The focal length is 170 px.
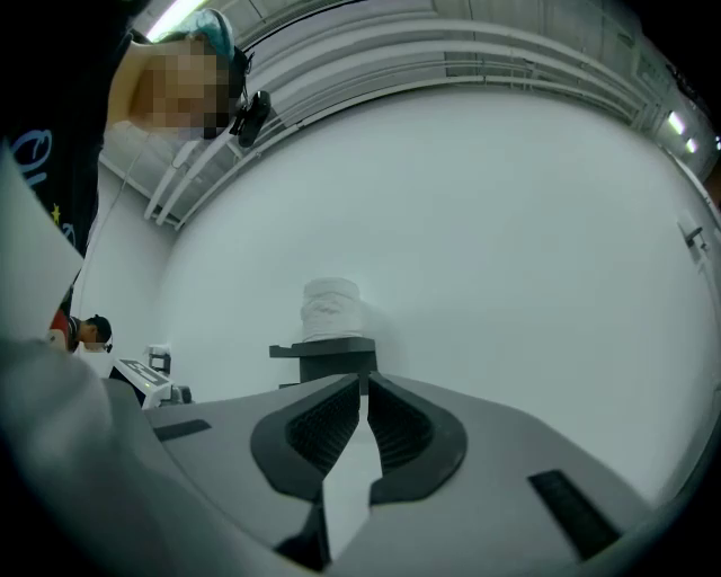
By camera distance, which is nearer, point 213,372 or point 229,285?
point 213,372

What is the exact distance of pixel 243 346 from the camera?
1.340 feet

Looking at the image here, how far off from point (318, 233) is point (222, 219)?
33.78 inches

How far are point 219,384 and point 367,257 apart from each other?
1.940 feet

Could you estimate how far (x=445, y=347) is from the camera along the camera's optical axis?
0.856 ft

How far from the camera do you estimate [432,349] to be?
0.876ft

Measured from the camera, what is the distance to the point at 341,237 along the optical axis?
0.425 m

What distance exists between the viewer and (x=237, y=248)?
0.606 meters

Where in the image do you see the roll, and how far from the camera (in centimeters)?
(329,308), 24.9 centimeters

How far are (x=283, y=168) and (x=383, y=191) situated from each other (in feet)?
2.240

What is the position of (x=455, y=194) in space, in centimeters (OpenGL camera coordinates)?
(23.4, 23.1, -36.3)

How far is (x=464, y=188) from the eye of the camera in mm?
361

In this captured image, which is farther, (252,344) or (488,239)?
(252,344)

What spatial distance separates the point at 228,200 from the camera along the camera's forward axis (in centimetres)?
93.4

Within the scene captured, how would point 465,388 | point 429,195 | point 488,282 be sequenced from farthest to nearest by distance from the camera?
point 429,195 → point 488,282 → point 465,388

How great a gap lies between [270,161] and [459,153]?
1.107m

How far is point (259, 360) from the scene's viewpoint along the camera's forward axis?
37.5cm

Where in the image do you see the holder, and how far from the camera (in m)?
(328, 360), 0.315 m

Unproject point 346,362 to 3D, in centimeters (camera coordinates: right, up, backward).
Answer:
(-2.9, -14.2, -30.3)
